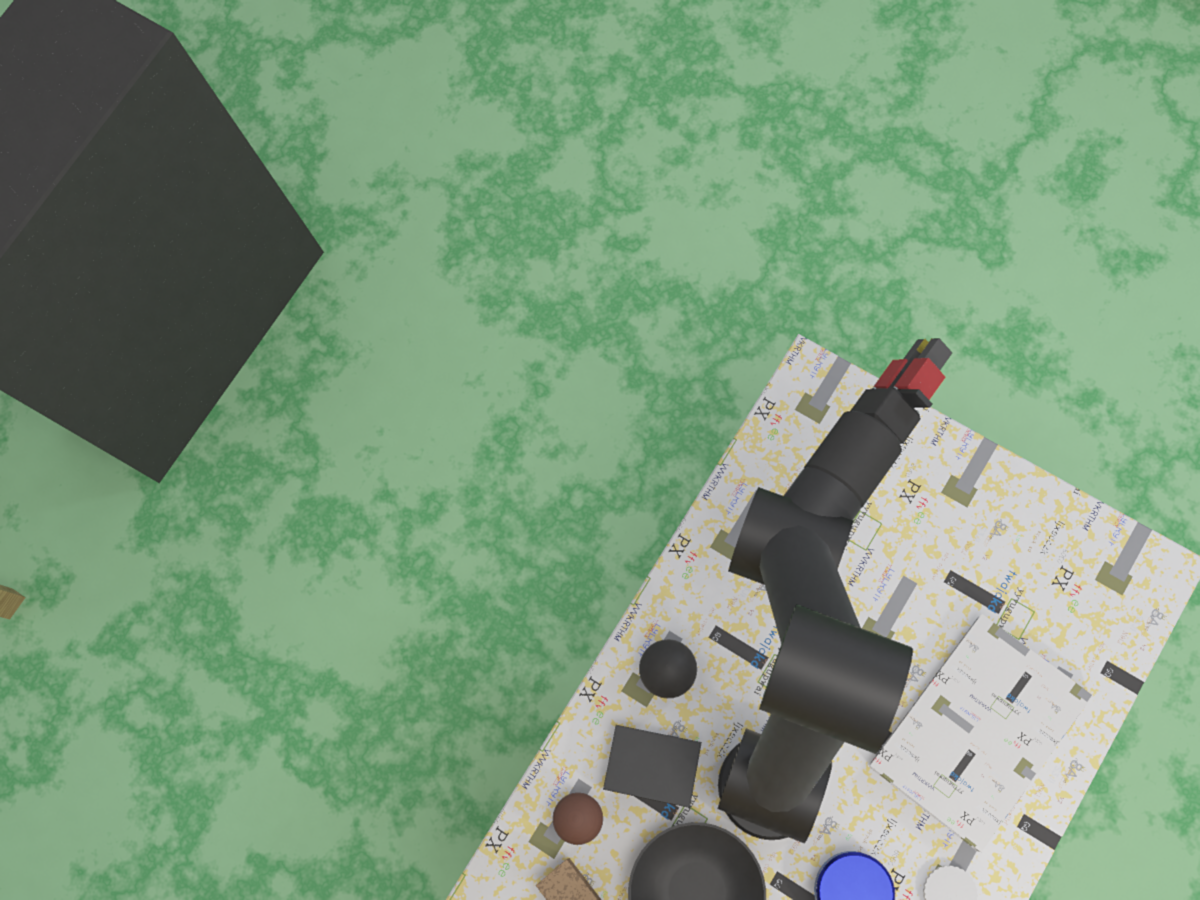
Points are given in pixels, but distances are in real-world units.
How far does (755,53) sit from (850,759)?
1471 millimetres

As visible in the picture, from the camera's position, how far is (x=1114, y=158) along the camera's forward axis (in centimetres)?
237.1

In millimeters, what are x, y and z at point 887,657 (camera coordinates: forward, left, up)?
(998, -217, -157)

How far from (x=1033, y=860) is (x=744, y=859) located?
31.7cm

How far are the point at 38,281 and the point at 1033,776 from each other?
1.392 metres

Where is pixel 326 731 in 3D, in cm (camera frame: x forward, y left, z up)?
(221.3, 45.8, -47.1)

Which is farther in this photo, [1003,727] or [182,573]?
[182,573]

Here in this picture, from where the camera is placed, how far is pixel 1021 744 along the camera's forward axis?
146.3 cm

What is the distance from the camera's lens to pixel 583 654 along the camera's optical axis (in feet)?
7.265

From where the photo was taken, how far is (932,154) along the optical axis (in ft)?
7.872

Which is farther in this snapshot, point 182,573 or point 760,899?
point 182,573

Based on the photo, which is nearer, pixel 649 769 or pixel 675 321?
pixel 649 769

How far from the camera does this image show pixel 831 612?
1063 millimetres

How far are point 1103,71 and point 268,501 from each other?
1.697 meters

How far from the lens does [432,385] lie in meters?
2.357

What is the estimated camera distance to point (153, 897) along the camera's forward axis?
216.5 cm

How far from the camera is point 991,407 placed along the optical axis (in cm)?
227.1

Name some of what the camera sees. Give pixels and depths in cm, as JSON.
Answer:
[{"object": "box", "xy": [652, 766], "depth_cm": 148.0}]
